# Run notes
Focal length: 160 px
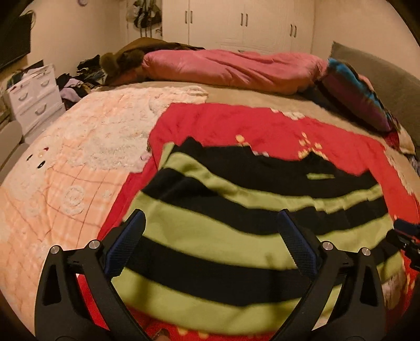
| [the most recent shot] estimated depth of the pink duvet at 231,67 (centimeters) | 60.6 |
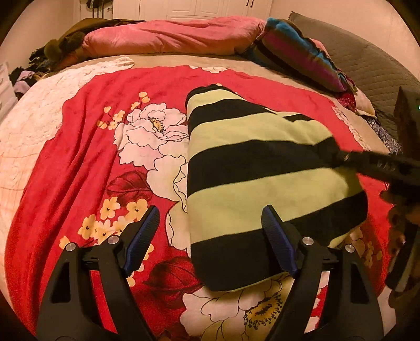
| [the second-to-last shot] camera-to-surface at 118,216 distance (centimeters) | 18.4 |
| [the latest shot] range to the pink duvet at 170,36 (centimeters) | 50.7 |
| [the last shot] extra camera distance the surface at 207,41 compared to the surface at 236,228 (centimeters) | 41.9 |
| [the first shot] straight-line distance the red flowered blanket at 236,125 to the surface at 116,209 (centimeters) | 29.1 |
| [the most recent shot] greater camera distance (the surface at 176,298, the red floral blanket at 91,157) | red floral blanket at 91,157 |
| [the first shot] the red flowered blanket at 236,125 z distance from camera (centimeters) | 35.3 |
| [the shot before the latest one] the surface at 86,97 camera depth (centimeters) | 61.6 |
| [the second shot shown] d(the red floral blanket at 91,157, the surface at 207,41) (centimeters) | 64.6 |
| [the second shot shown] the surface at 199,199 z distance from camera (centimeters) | 13.3 |
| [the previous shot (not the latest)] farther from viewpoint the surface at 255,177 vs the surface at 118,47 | surface at 118,47 |
